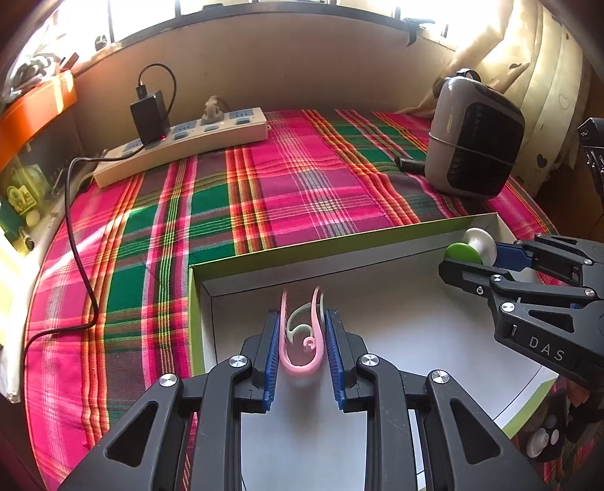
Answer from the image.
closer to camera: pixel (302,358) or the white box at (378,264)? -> That's pixel (302,358).
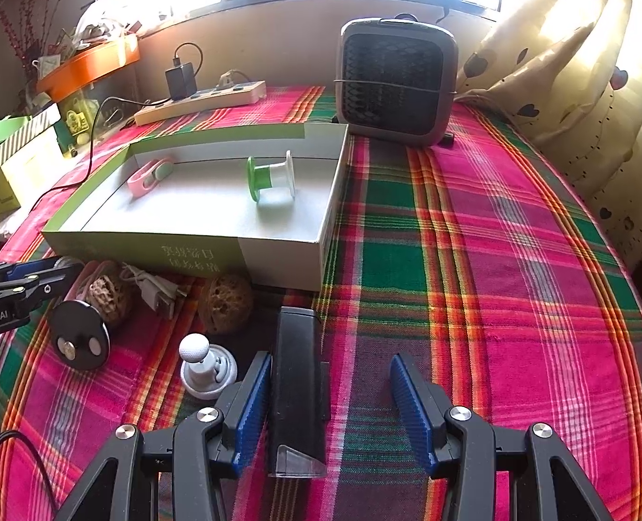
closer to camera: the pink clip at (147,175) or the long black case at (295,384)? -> That's the long black case.
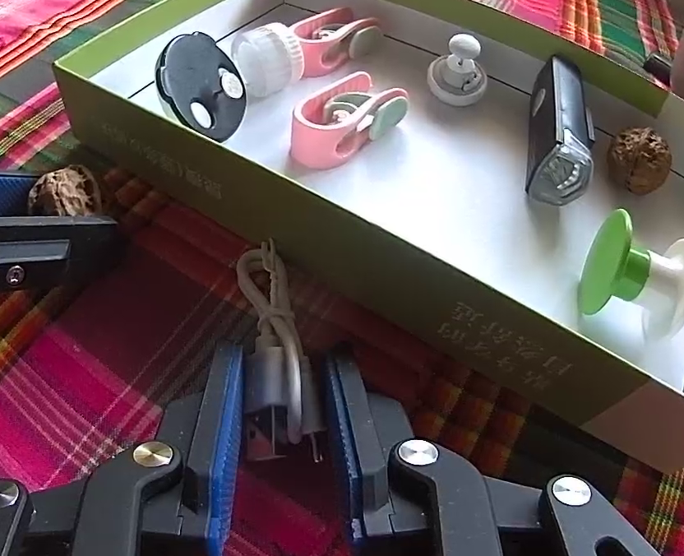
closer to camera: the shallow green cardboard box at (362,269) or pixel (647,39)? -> That's the shallow green cardboard box at (362,269).
